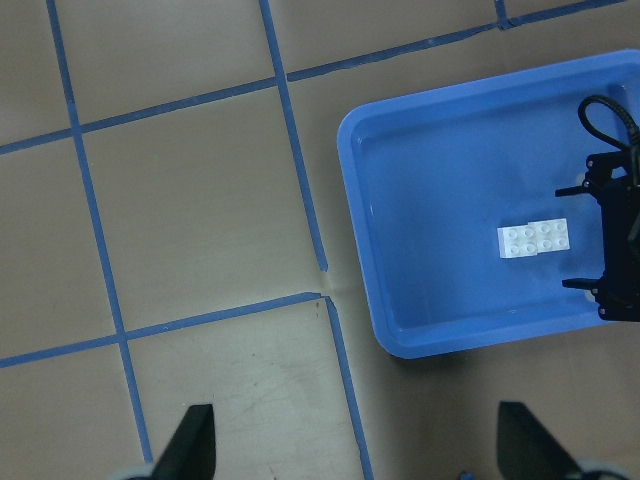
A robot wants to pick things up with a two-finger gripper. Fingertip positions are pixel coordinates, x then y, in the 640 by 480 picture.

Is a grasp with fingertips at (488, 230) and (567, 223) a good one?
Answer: No

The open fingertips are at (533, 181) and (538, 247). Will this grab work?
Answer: No

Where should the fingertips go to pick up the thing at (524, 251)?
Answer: [[517, 216], [518, 262]]

